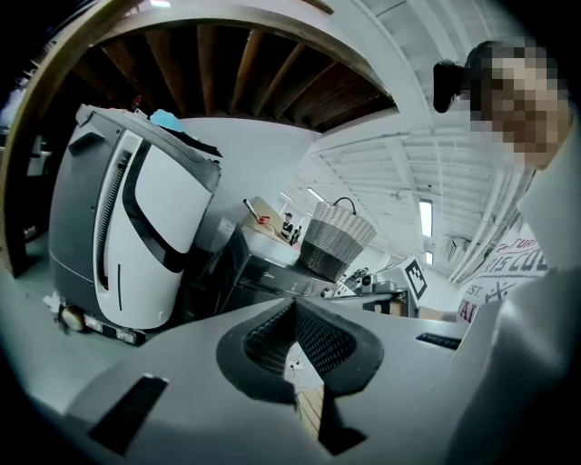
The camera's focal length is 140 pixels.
At what distance from the camera does the spot at (x=214, y=161) appear?
a. 0.57 m
b. 0.91 m
c. 1.44 m
a. 0.57 m
How far away from the viewer does the woven basket at (x=336, y=239) sit?
a. 0.75 m
b. 0.49 m
a. 0.75 m
Find out if the spot at (x=399, y=182) is farther than 1 m from the camera
a. No
b. Yes
b. Yes
Depth reading at the spot at (x=390, y=146)?
a. 2.05 m
b. 1.23 m
b. 1.23 m
